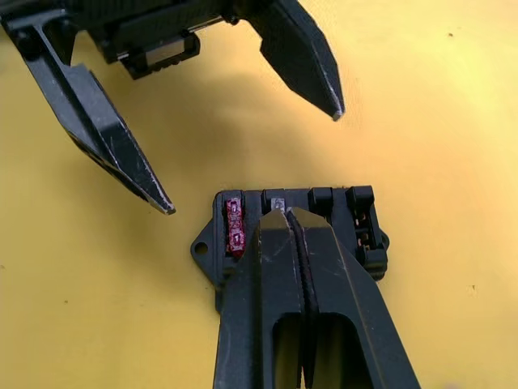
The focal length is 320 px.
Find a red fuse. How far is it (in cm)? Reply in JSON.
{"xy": [235, 211], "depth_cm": 13.1}
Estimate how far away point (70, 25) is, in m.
0.10
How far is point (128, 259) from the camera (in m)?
0.12
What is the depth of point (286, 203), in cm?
13.6
